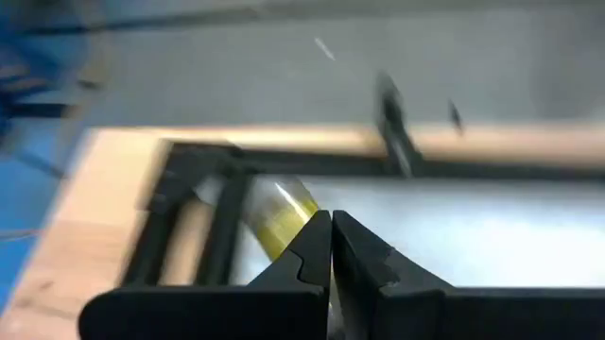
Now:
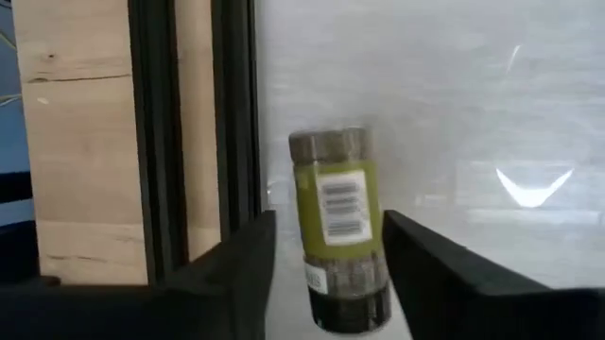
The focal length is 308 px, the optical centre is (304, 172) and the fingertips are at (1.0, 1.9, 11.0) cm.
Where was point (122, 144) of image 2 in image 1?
out of view
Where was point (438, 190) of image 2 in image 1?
out of view
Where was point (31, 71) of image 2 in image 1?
[25, 294]
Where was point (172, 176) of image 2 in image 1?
out of view
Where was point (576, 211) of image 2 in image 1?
out of view
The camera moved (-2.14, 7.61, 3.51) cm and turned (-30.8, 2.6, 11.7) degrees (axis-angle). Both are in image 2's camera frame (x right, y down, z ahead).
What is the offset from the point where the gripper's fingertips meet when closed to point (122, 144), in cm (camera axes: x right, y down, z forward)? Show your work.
In image 1: out of view, so can't triangulate
Estimated depth ≈ 20.0 cm
Right of the camera ≈ -12.0 cm
Down from the camera ≈ -1.9 cm
Offset = (right, down, depth) - fingertips = (-12.0, -1.9, 20.0) - (1.0, 1.9, 11.0) = (-13.0, -3.8, 9.0) cm
Between the fingers? no
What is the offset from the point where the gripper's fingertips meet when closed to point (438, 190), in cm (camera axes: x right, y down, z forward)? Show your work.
In image 1: out of view, so can't triangulate
Estimated depth ≈ 17.9 cm
Right of the camera = (x - centre x) * depth / focal length = (438 - 304) * 17.9 / 308 = 7.8 cm
Down from the camera = (y - centre y) * depth / focal length = (190 - 172) * 17.9 / 308 = 1.0 cm
Offset = (right, down, depth) - fingertips = (7.8, 1.0, 17.9) - (1.0, 1.9, 11.0) = (6.8, -0.9, 6.9) cm
Between the fingers? no
